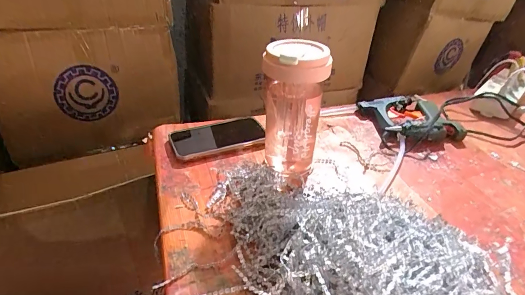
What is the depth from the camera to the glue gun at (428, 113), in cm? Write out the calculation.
Edge pixels: (356, 104), (466, 134)
True size across the view: about 20.4 cm
Size in pixels = sqrt((466 - 356)^2 + (134 - 104)^2) = 114 px
Focal length: about 330 px
Distance = focal length * true size / size in pixels = 330 * 20.4 / 114 = 59.1 cm
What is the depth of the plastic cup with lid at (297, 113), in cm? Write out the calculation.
Edge pixels: (317, 42), (286, 186)
True size across the view: about 19.3 cm
Size in pixels = sqrt((317 - 286)^2 + (186 - 42)^2) = 147 px
Distance = focal length * true size / size in pixels = 330 * 19.3 / 147 = 43.3 cm
